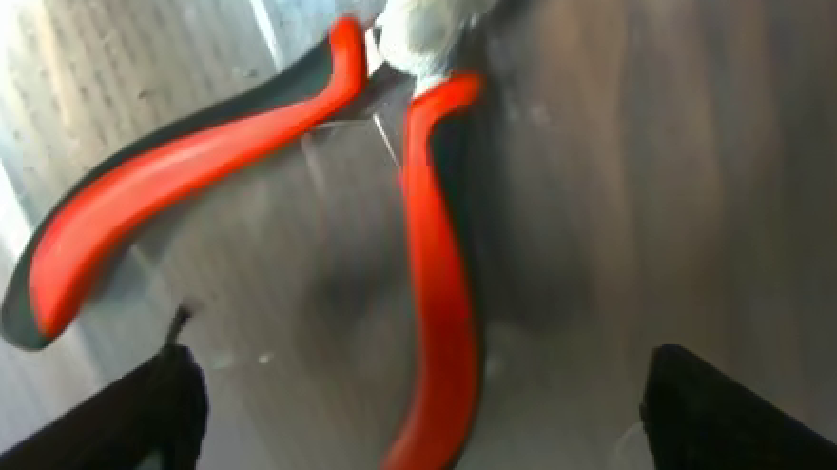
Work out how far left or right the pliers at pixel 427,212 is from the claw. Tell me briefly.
About 0.1 cm to the right.
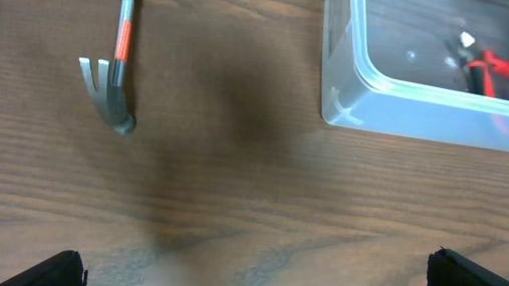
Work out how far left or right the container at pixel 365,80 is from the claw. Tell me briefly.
About 5.4 cm to the right.
